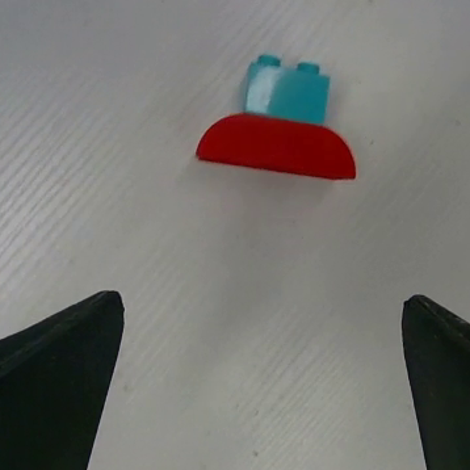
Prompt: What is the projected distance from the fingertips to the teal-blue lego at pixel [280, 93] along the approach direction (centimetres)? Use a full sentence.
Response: The fingertips would draw level with the teal-blue lego at pixel [280, 93] after a forward move of 8.5 cm.

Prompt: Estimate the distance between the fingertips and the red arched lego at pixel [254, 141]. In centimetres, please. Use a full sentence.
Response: From the end effector fingertips to the red arched lego at pixel [254, 141] it is 7.2 cm.

